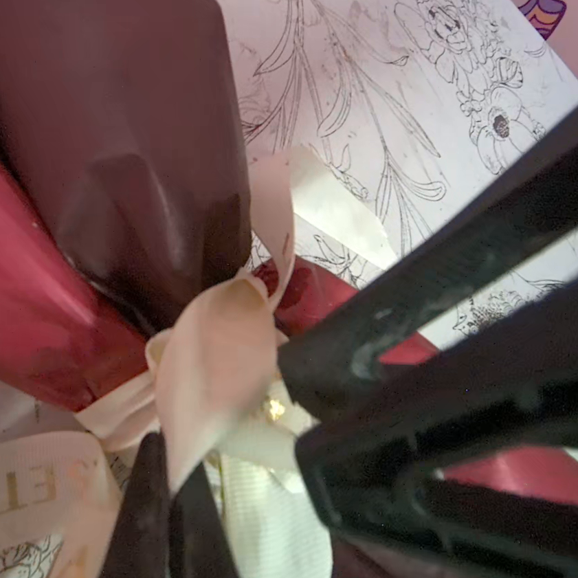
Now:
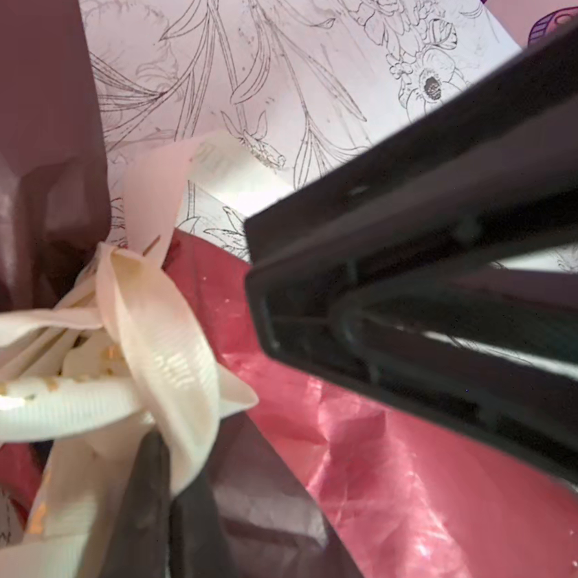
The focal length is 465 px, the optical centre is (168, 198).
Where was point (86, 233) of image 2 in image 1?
[236, 256]
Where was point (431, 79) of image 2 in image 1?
[500, 117]
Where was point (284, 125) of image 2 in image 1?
[365, 158]
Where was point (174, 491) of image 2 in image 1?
on the gripper
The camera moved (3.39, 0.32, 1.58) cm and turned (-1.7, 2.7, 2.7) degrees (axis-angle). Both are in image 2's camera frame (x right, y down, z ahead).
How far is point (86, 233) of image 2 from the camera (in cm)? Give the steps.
Same point in image 1: (236, 256)
Lens distortion: small
Corrected for the turn = (236, 256) rotated by (1.7, -2.7, -2.7) degrees = (216, 239)
Shift in x = 216 − 86 = 130 px
Pixels from centre = 216 − 168 = 48 px
Depth = (focal length × move right − pixels from centre × move ahead) ÷ shift = (465 × 3.39 − 48 × 1.58) ÷ 130 = (1576.35 − 75.84) ÷ 130 = 1500.51 ÷ 130 = 11.5 cm
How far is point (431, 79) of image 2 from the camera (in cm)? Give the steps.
Same point in image 1: (500, 117)
Lens distortion: small, but non-square pixels can throw off triangulation
Estimated depth ≈ 32.8 cm
